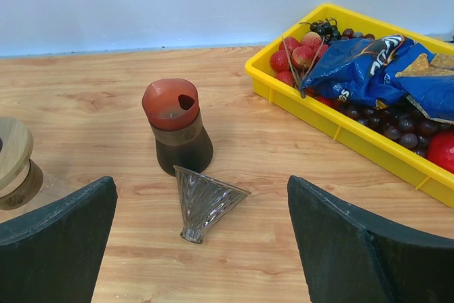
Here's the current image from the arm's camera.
* **side offset the yellow bin at [431, 178]:** Right by 11.6 inches.
* **end effector to the yellow bin at [431, 178] axial:** 4.9 inches.
